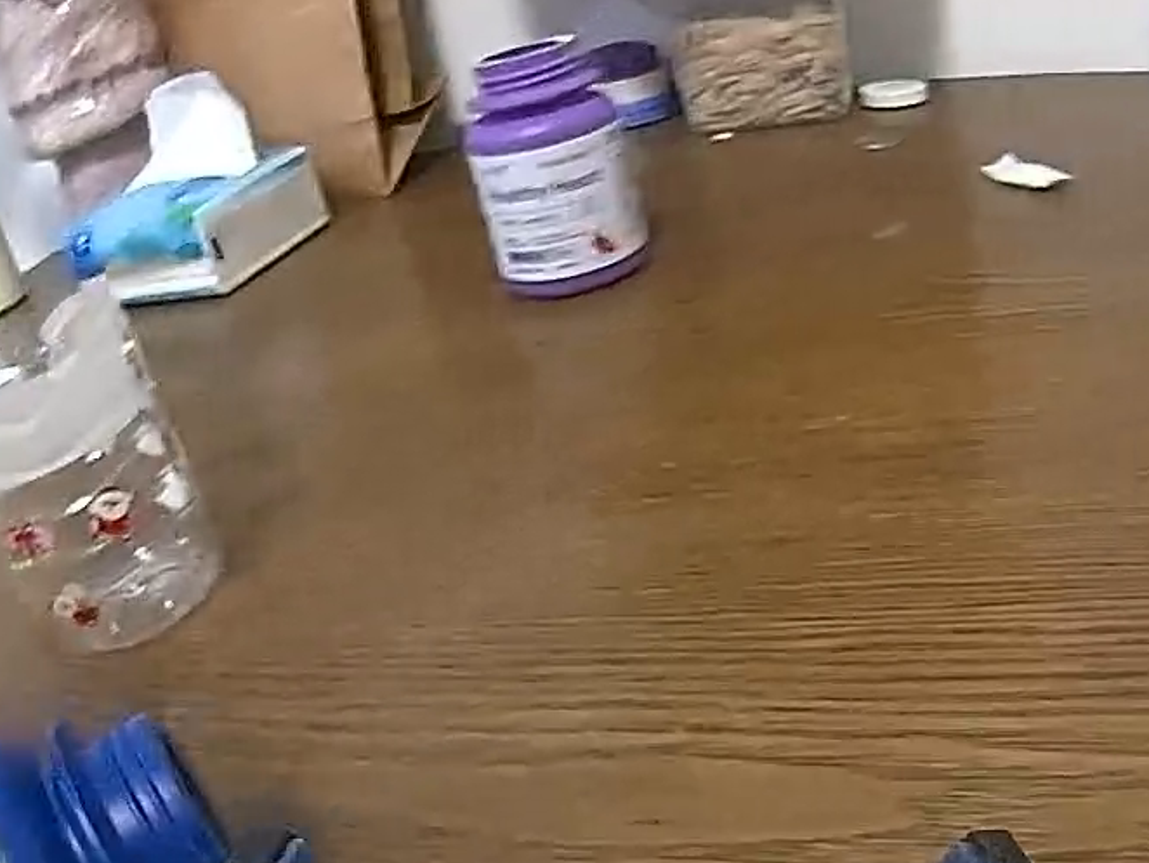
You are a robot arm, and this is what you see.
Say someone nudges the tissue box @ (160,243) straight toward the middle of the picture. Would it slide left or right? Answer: Right
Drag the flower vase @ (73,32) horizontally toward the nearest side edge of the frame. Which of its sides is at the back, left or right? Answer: Right
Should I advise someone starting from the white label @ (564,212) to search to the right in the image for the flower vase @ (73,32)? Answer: No
